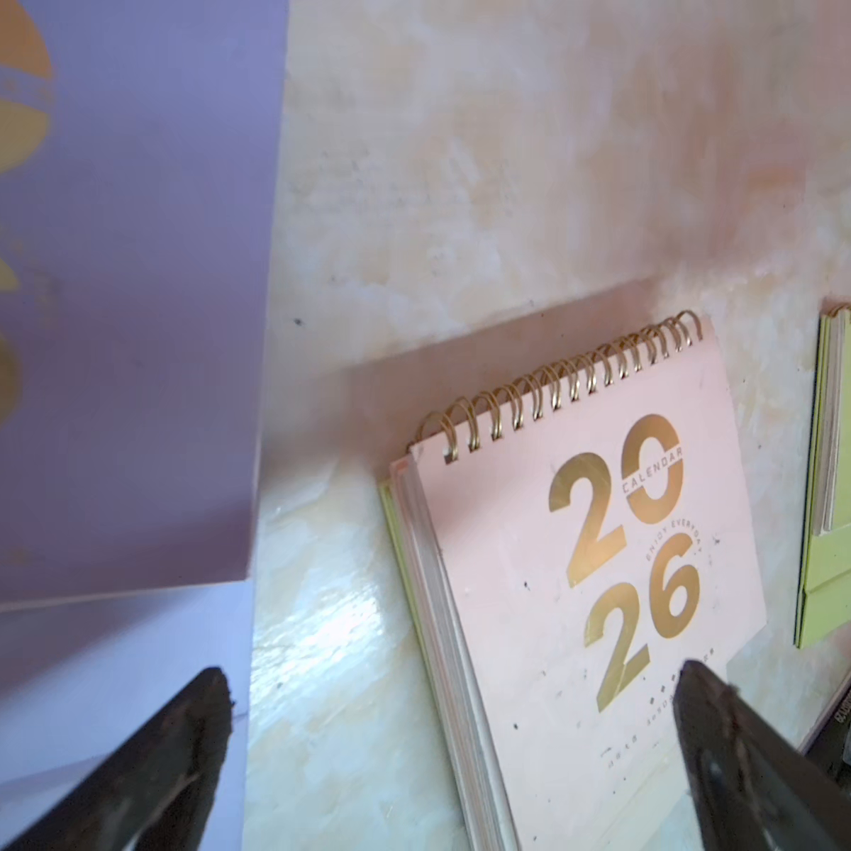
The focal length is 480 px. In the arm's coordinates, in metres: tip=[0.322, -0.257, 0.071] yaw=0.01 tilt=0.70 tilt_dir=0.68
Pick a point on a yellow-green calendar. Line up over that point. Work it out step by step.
Yellow-green calendar: pixel (396, 527)
Going straight down, the gripper lands at: (341, 586)
Offset right in the image ≈ 0.016 m
Offset up in the image ≈ 0.015 m
Image right, in the arm's axes = (cos(yaw), sin(yaw)) = (cos(0.01), sin(0.01)) = (1.000, 0.010)
Image up, in the arm's axes = (-sin(yaw), cos(yaw)) = (-0.010, 1.000)
Move = offset right × image right + offset up × image up = 0.016 × (1.000, 0.010) + 0.015 × (-0.010, 1.000) = (0.016, 0.015) m
New position = tip + move = (0.322, -0.257) + (0.016, 0.015) = (0.338, -0.242) m
Length of the move = √(0.016² + 0.015²) = 0.022 m
Lined up to begin with (within 0.02 m)? 0.022 ≥ 0.02, so no
